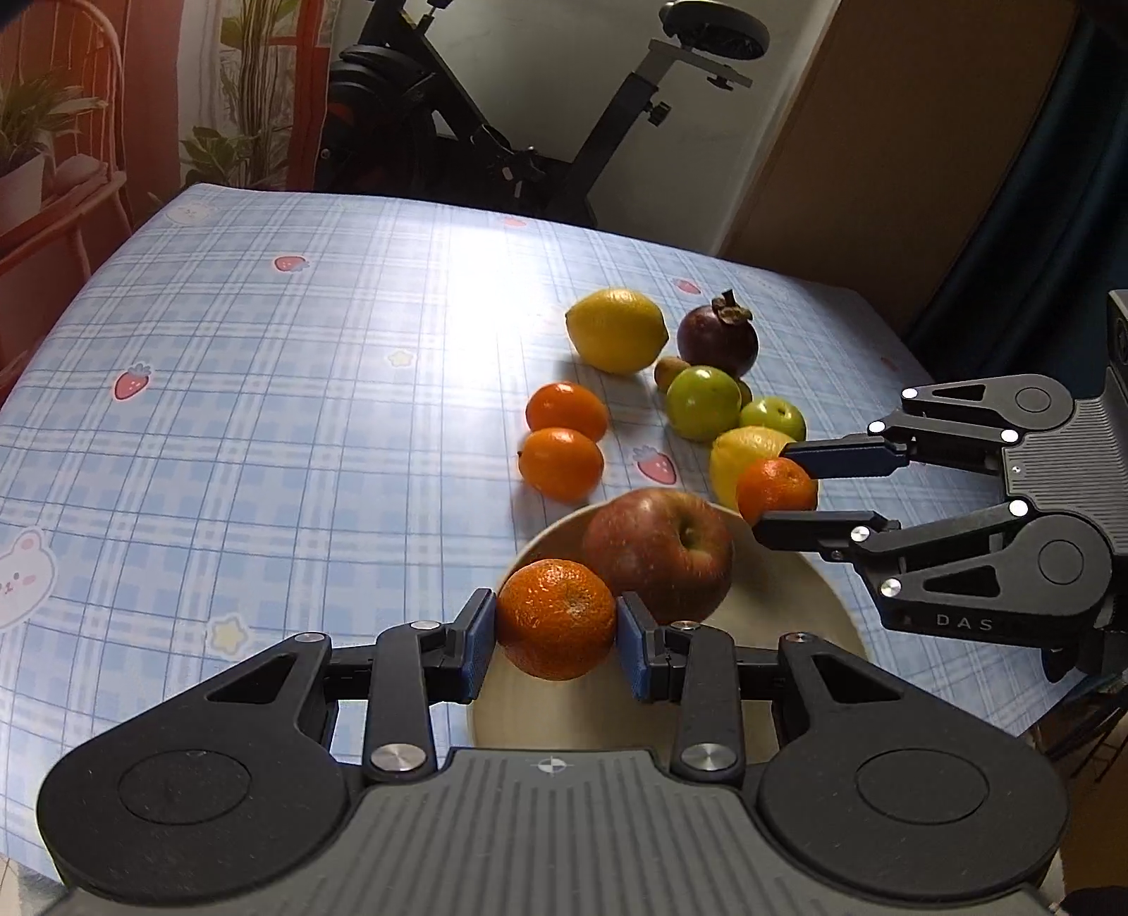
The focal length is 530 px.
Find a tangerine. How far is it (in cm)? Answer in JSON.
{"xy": [558, 617], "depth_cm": 13.5}
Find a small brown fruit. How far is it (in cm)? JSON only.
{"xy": [670, 370], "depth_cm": 33.3}
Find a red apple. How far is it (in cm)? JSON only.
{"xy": [660, 554], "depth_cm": 18.6}
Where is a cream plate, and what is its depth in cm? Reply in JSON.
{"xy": [811, 614], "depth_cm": 23.5}
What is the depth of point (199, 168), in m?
0.628
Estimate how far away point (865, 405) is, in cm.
42.2
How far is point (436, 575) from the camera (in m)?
0.223
